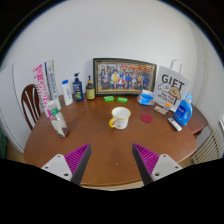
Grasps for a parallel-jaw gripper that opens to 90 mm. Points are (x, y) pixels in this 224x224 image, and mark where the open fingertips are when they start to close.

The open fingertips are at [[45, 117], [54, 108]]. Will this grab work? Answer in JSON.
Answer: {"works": false, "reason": "finger_hits_object"}

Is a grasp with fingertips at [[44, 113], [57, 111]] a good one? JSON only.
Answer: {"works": false, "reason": "slips"}

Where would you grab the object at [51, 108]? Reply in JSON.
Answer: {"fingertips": [[46, 110], [58, 109]]}

